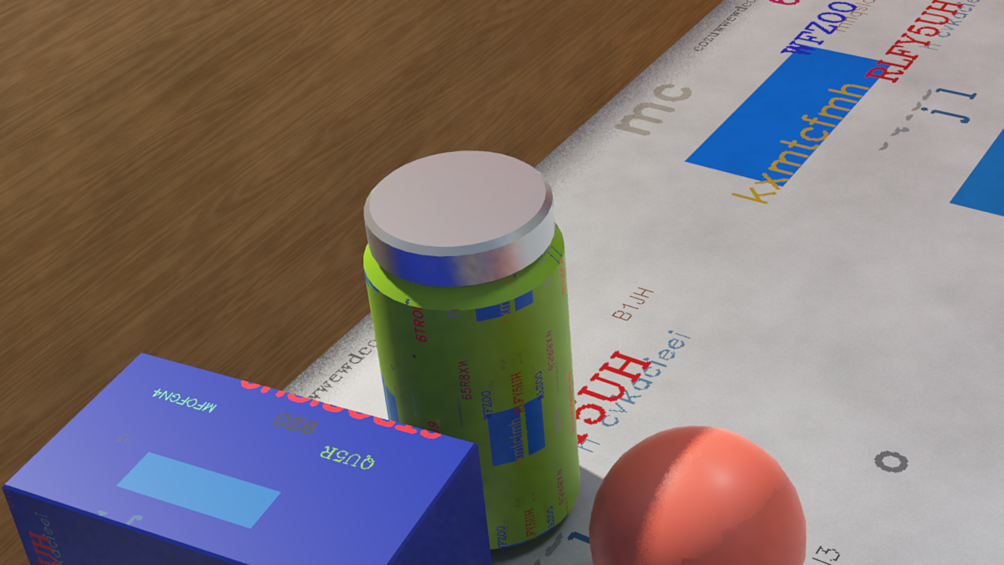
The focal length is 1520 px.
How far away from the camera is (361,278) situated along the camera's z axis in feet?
3.354

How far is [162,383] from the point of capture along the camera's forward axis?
47.1cm

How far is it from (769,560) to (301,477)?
13.7 centimetres

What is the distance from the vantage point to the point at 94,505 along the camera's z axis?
1.403ft

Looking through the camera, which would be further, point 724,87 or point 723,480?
point 724,87

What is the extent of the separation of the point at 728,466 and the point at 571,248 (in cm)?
22.7

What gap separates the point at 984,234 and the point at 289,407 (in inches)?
13.14

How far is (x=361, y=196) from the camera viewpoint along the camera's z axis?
3.268ft

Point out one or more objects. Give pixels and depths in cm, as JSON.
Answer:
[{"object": "jar", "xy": [479, 326], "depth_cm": 45.6}]

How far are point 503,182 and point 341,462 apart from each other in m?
0.101

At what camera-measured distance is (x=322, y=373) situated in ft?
1.982

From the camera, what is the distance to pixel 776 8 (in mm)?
834

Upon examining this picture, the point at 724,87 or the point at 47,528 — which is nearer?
the point at 47,528

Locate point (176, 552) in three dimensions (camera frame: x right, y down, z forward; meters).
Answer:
(-0.089, 0.074, 0.416)

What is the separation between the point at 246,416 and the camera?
1.490 feet

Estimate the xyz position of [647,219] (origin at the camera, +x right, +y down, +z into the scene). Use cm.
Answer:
(6.5, -2.8, 67.5)

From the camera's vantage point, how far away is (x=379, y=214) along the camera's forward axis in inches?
18.14

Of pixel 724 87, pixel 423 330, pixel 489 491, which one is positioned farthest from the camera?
pixel 724 87
